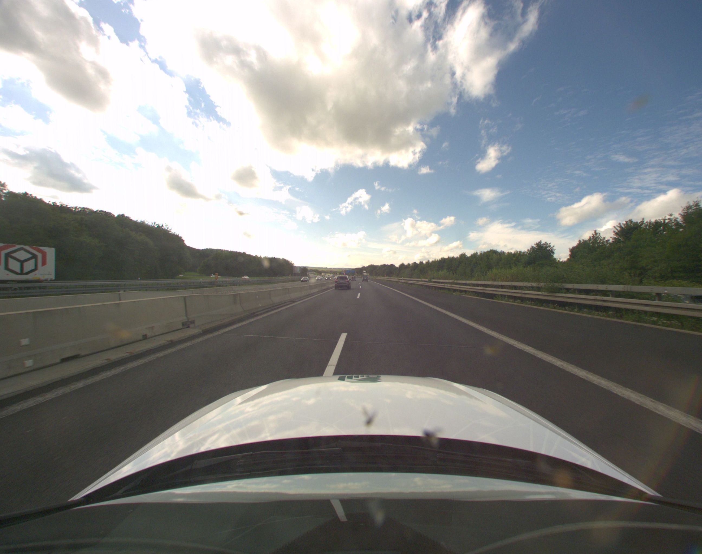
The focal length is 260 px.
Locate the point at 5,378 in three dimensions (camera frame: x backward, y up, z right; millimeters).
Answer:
(-3821, -1482, -5099)

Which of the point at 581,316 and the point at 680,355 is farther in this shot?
the point at 581,316

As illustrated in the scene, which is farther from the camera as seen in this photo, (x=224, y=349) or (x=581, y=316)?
(x=581, y=316)

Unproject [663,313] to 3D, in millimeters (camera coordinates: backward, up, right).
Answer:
(-7584, -1088, 8897)

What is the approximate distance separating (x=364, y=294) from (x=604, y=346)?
17.6m

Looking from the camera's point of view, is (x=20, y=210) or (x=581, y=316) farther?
(x=20, y=210)

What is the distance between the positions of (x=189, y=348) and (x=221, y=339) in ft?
2.78

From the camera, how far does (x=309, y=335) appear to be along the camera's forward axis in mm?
6873

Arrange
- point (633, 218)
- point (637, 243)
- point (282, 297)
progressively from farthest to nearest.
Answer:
point (633, 218) > point (637, 243) > point (282, 297)

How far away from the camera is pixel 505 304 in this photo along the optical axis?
43.2 feet

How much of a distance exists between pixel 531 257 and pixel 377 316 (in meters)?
51.5

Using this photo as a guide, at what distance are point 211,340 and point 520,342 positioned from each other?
7.37m

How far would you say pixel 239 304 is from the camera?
1113cm

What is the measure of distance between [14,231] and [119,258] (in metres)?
21.9

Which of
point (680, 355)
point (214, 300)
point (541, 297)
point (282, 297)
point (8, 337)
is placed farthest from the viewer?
point (282, 297)

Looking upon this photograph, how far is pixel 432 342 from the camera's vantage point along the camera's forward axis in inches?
237

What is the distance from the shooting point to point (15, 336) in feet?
13.0

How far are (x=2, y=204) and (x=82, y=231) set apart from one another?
1140cm

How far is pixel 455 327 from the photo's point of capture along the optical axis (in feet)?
25.2

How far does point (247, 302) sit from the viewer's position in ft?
38.9

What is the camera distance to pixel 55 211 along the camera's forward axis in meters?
39.1

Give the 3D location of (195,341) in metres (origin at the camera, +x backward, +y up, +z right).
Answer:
(-6.36, -1.59, -3.87)

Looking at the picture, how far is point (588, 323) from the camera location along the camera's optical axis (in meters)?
7.87
